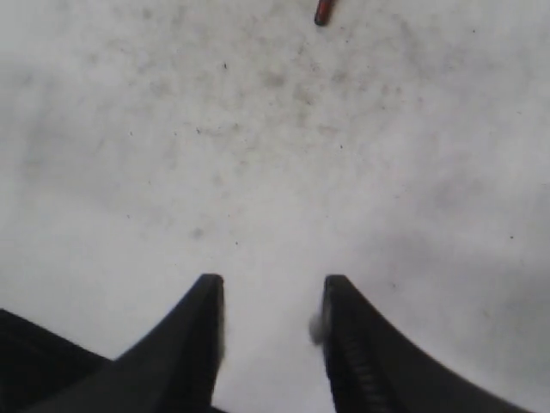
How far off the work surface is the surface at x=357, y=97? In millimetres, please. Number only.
0
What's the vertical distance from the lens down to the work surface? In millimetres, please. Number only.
306
